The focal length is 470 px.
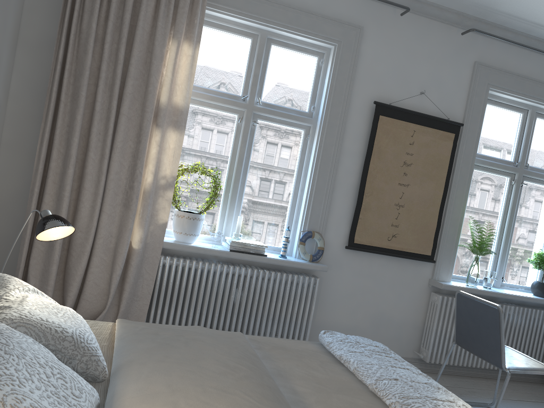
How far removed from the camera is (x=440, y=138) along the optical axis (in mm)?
3705

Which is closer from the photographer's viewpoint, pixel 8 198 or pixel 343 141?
pixel 8 198

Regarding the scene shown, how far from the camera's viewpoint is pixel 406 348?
3.83 meters

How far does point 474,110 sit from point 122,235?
2.86 m

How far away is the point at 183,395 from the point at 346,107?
271cm

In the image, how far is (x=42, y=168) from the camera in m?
2.78

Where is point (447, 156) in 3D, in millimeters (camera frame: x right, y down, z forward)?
(1393, -446, 3736)

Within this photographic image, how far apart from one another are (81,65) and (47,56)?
1.18ft

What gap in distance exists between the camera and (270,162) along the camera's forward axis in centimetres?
355

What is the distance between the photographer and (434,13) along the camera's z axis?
3.58 m

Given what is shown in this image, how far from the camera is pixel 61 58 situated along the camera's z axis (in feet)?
9.16

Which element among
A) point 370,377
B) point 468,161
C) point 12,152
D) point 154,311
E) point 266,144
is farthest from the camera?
point 468,161

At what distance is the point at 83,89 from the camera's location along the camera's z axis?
2.80 meters

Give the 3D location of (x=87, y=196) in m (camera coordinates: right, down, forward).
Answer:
(-1.12, -0.10, 2.88)

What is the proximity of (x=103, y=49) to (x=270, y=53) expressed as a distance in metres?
1.20

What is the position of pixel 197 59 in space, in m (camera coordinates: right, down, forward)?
(-0.48, -0.98, 3.02)

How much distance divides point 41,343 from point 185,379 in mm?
411

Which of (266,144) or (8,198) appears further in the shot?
(266,144)

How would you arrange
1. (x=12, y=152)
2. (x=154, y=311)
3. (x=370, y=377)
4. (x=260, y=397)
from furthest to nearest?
(x=154, y=311), (x=12, y=152), (x=370, y=377), (x=260, y=397)

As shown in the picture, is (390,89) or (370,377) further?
(390,89)

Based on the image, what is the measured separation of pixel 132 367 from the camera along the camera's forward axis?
55.6 inches

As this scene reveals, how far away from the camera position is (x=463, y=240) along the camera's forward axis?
13.2 ft

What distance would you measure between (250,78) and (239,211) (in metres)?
0.97
